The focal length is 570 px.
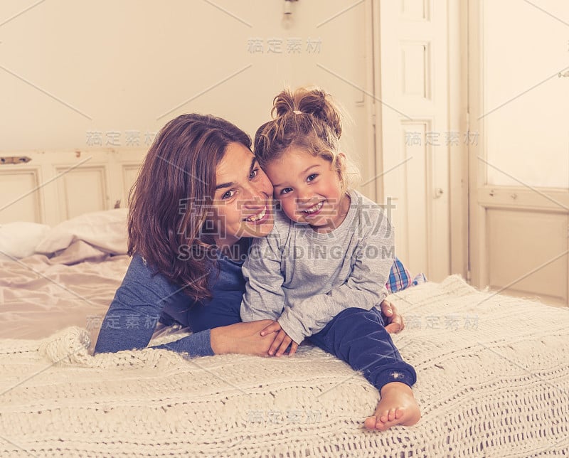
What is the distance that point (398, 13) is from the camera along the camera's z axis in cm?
298

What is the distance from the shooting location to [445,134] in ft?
10.5

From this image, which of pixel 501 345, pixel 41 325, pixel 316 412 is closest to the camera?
pixel 316 412

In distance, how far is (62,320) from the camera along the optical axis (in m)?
1.62

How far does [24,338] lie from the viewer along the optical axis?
150cm

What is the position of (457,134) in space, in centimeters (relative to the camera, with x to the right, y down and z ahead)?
(98, -53, 324)

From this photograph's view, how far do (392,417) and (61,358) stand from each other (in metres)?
0.67

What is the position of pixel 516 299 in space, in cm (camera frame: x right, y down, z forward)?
(62, 19, 154)

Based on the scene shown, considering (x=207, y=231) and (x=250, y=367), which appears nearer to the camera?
(x=250, y=367)

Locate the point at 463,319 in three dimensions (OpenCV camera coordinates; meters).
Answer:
(0.42, 0.21, 1.36)

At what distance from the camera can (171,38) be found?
11.3ft

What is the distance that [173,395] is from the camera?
993 millimetres

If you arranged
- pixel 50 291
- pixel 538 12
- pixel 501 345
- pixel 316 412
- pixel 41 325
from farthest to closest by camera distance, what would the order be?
pixel 538 12 → pixel 50 291 → pixel 41 325 → pixel 501 345 → pixel 316 412

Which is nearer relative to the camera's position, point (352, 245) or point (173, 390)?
point (173, 390)

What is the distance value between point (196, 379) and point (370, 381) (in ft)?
1.05

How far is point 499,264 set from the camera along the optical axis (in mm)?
3186

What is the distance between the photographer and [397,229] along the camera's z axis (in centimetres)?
317

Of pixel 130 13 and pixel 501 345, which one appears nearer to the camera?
pixel 501 345

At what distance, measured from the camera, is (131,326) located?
1252 millimetres

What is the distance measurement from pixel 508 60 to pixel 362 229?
7.07ft

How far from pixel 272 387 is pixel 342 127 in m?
0.72

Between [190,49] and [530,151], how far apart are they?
2045 mm

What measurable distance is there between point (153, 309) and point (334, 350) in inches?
16.4
